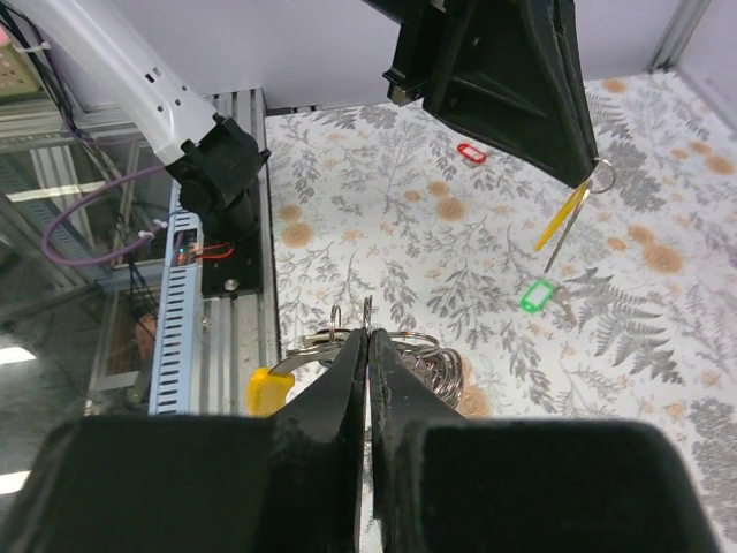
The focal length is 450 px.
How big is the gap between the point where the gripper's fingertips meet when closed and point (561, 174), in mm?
133

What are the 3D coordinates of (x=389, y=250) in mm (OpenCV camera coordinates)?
(21, -38, 556)

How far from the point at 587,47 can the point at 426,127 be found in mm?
355

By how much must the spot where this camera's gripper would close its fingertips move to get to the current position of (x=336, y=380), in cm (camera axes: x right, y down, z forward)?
(-0.7, 0.3, -5.1)

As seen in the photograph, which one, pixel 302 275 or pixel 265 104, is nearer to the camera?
pixel 302 275

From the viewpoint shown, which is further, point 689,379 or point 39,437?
point 689,379

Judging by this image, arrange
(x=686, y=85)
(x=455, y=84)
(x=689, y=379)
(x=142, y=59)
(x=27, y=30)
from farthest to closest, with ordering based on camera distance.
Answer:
1. (x=686, y=85)
2. (x=27, y=30)
3. (x=689, y=379)
4. (x=142, y=59)
5. (x=455, y=84)

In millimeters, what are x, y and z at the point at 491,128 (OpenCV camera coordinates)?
(59, -77, 224)

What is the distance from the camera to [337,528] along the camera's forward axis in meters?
0.061

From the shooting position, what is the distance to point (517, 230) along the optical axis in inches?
22.48

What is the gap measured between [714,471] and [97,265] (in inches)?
27.32

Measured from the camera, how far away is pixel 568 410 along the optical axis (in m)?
0.442

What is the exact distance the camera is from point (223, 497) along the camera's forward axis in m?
0.031

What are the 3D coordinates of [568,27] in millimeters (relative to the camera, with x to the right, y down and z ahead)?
(86, -112, 196)

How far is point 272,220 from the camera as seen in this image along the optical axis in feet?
1.919

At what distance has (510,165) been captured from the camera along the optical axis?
639mm

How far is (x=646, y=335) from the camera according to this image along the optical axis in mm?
488

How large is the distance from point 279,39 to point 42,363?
1.793ft

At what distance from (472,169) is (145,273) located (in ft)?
1.478

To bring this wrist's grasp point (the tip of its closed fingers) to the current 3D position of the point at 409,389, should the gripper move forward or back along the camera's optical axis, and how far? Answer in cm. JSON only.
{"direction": "back", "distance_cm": 5.7}

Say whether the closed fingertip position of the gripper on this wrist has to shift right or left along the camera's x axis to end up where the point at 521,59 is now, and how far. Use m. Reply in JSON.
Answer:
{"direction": "right", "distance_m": 0.066}

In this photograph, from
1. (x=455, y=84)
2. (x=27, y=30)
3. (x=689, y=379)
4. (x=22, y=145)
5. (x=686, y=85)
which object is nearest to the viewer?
(x=455, y=84)

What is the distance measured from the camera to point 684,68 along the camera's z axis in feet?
2.594

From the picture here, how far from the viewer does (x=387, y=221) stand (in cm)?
58.1

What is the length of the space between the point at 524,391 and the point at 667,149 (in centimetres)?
46.3

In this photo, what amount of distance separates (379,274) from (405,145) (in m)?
0.235
